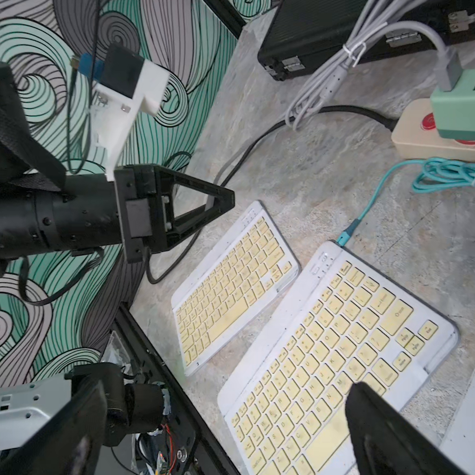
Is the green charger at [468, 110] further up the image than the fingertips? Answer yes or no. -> yes
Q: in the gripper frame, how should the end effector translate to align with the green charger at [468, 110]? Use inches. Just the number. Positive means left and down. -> (-7.1, -3.1)
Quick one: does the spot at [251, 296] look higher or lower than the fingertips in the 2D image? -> higher
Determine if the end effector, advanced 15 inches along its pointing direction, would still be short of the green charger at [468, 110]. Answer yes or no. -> no
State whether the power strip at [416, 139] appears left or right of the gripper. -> right
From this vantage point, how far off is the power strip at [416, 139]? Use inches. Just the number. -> 10.3
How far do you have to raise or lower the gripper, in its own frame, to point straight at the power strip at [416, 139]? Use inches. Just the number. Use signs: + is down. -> -2.0
